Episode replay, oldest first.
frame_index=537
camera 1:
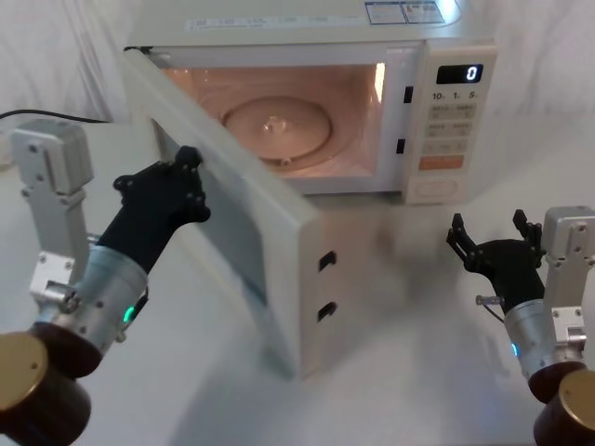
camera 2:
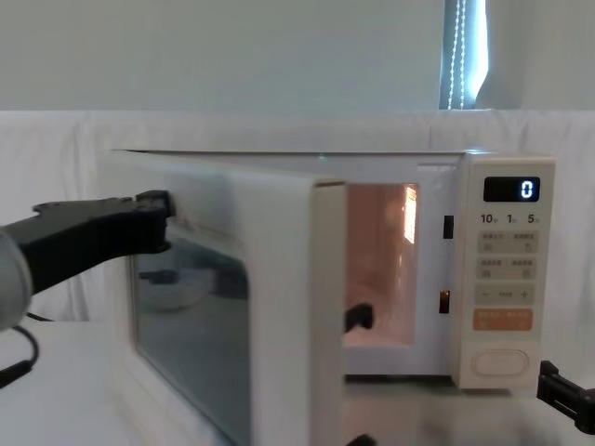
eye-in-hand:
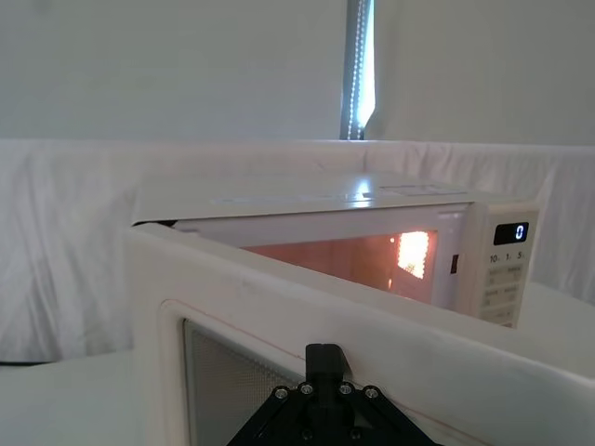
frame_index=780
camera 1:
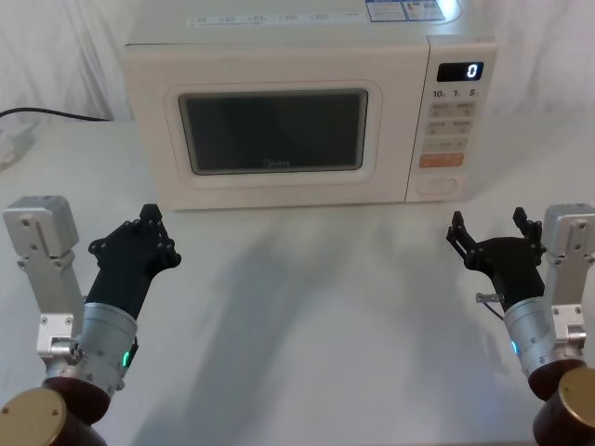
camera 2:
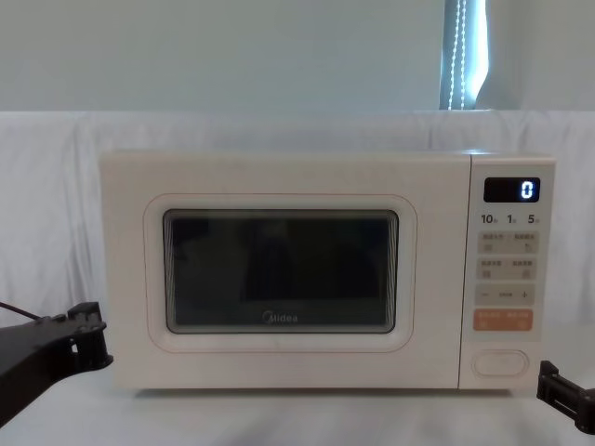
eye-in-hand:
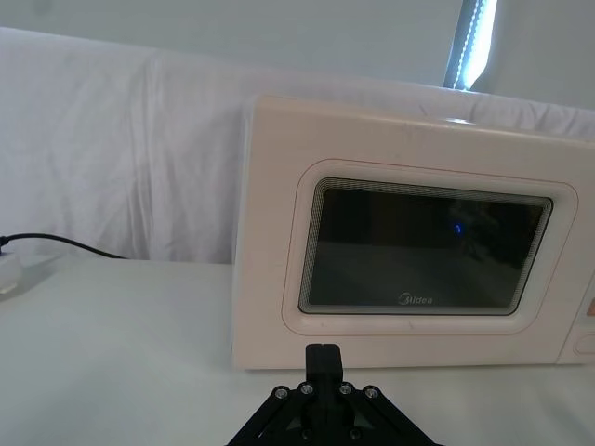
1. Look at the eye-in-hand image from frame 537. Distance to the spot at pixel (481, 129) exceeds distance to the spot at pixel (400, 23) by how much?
13.6 centimeters
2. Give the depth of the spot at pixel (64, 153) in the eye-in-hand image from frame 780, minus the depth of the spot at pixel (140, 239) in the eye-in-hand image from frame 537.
29.1 centimeters
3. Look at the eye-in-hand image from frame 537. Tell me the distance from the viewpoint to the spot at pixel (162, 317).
25.4 centimeters
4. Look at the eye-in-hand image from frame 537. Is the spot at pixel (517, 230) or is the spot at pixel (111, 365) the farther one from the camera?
the spot at pixel (111, 365)
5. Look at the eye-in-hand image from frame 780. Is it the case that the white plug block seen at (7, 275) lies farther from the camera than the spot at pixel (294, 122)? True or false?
true
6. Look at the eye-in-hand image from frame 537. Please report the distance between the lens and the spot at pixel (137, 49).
73.4 centimeters
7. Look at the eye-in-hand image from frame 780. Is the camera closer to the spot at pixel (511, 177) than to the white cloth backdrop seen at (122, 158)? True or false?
true
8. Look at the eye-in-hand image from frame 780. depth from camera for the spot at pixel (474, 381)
36.8 centimeters
